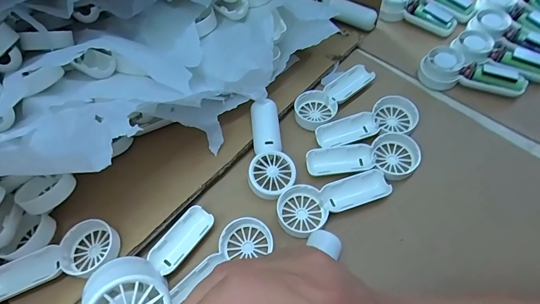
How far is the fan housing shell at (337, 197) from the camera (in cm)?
32.7
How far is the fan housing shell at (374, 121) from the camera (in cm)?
36.7
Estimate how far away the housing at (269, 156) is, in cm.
35.1
